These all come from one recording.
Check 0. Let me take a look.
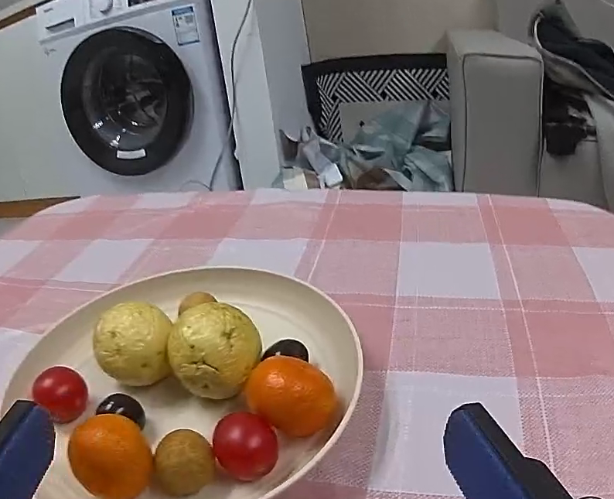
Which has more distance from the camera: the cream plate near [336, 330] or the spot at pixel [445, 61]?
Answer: The spot at pixel [445, 61]
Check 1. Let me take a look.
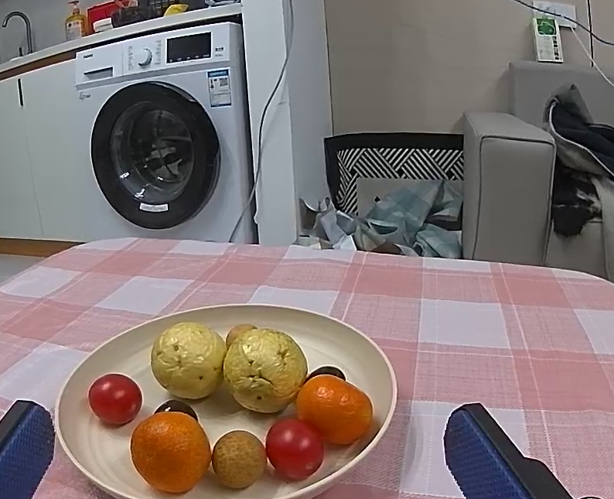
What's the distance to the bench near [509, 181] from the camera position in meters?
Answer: Approx. 0.989 m
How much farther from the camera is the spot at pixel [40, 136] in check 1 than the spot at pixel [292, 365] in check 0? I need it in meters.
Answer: 1.416 m
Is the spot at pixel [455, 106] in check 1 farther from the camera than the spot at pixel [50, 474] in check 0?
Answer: Yes
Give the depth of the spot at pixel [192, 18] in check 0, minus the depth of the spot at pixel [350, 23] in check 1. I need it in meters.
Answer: -0.509 m
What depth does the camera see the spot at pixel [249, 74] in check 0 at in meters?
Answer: Approx. 1.257 m
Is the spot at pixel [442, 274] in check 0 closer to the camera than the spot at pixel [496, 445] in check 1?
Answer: No
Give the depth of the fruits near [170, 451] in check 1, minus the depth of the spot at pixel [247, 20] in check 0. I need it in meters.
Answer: -0.983 m
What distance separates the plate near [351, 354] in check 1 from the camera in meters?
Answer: Approx. 0.304 m
